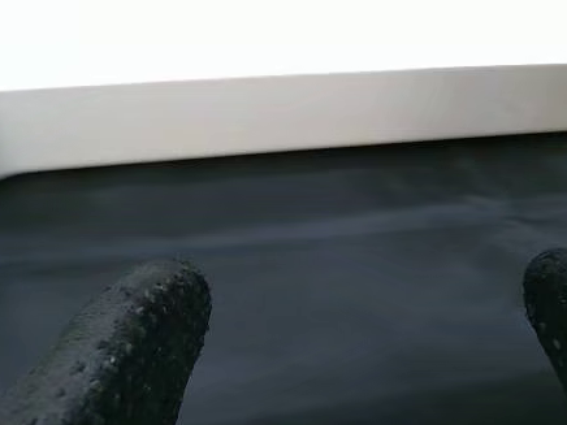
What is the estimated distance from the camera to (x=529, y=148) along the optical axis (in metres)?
0.249

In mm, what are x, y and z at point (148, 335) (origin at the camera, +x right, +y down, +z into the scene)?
(-19, 17, 75)

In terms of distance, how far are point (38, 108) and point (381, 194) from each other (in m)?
0.130

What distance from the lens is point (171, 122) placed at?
0.688 feet

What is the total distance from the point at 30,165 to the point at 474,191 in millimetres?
173

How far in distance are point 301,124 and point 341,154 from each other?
0.025 m

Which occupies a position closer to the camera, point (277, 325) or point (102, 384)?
point (102, 384)

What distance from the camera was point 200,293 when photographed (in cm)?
9.7

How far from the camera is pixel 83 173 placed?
0.709 ft

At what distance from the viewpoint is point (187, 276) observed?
9.2 centimetres

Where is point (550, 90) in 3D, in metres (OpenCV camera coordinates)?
(0.126, -0.058, 0.241)

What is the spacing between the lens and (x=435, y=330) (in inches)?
6.34

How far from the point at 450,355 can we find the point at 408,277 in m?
0.033

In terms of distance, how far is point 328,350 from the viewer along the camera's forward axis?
0.505 ft

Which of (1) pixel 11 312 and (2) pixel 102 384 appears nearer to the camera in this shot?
(2) pixel 102 384

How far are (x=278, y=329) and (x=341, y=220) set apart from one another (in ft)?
0.191

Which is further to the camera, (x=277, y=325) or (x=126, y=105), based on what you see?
(x=126, y=105)

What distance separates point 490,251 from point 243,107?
0.110m

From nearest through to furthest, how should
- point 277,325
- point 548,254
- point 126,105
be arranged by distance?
point 548,254 → point 277,325 → point 126,105

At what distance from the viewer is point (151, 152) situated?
21.4 centimetres

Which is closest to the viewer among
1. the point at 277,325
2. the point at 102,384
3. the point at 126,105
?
the point at 102,384

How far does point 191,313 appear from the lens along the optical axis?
0.301 ft

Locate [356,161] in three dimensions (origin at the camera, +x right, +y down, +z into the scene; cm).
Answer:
(3.2, -2.2, 23.2)
